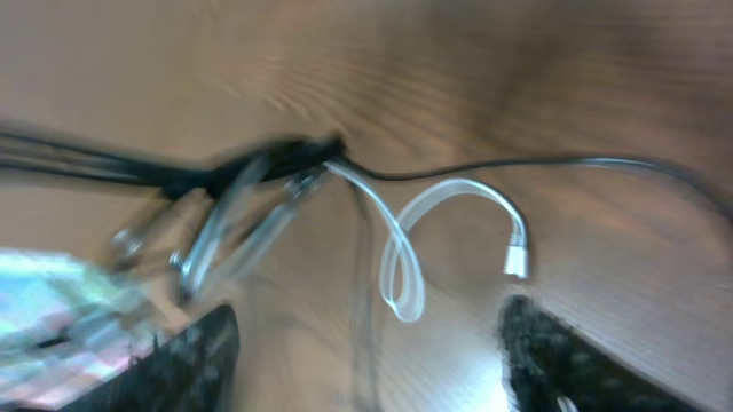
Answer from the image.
distance the white plug located at (518, 259) to the surface at (684, 169):
0.092 m
the surface at (181, 373) depth estimate:
0.070 m
the surface at (636, 290) depth (from camera):
0.180 m
the white plug located at (518, 259) z-depth:
0.225 m
